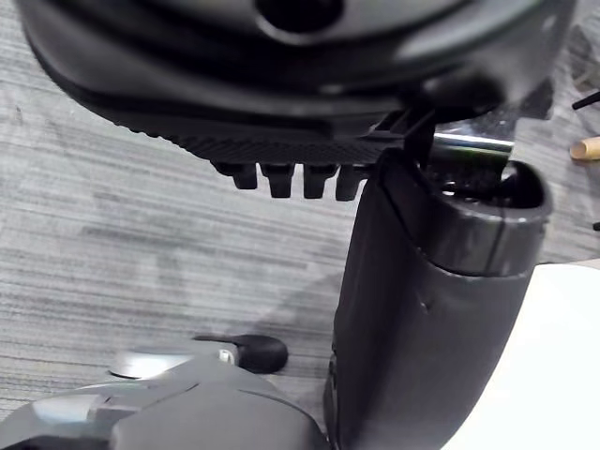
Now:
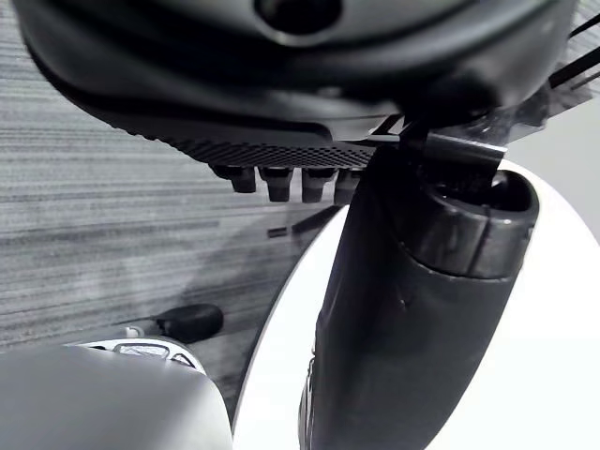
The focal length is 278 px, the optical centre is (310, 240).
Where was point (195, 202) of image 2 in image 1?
[292, 243]
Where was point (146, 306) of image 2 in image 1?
[226, 325]
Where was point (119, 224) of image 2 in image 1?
[228, 246]
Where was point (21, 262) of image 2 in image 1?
[145, 258]
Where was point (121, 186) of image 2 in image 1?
[239, 215]
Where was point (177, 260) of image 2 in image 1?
[263, 290]
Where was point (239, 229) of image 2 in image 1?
[322, 276]
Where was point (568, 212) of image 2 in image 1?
out of view
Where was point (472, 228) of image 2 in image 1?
on the gripper
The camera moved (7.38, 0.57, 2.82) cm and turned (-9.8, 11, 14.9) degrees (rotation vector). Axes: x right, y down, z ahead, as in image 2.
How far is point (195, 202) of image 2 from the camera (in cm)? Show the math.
In image 1: (292, 243)
Lens distortion: small
Corrected for the turn = (292, 243) rotated by (9.8, -11, -14.9) degrees = (232, 207)
Parallax in x = 232 - 195 = 37 px
Pixels from centre = 232 - 310 = -78 px
Depth = (focal length * move right - pixels from centre * move ahead) / parallax = (278 * 7.38 - (-78) * 2.82) / 37 = (2051.64 - (-219.96)) / 37 = 2271.6 / 37 = 61.4 cm
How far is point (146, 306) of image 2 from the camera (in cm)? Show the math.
In image 1: (226, 325)
Lens distortion: small
Corrected for the turn = (226, 325) rotated by (9.8, -11, -14.9) degrees = (189, 306)
Parallax in x = 189 - 146 = 43 px
Pixels from centre = 189 - 310 = -121 px
Depth = (focal length * move right - pixels from centre * move ahead) / parallax = (278 * 7.38 - (-121) * 2.82) / 43 = (2051.64 - (-341.22)) / 43 = 2392.86 / 43 = 55.6 cm
